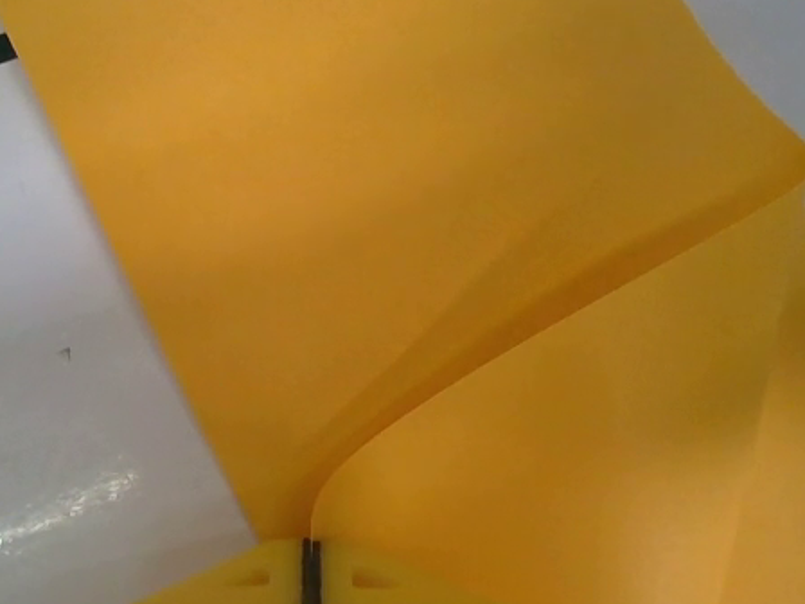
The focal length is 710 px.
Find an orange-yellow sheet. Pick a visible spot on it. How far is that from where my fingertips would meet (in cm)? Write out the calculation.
Where the fingertips would meet: at (312, 577), depth ≈ 9.4 cm
Orange-yellow sheet: at (455, 220), depth ≈ 10.1 cm
Forward = object depth - fingertip depth = 10.1 - 9.4 = 0.7 cm
Right of the fingertips ≈ 2.0 cm
Down from the fingertips ≈ -4.8 cm
Total distance = √(forward² + right² + down²) = √(0.7² + 2.0² + (-4.8)²) = 5.2 cm
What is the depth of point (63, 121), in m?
0.097
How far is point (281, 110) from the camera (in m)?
0.100
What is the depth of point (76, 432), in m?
0.094
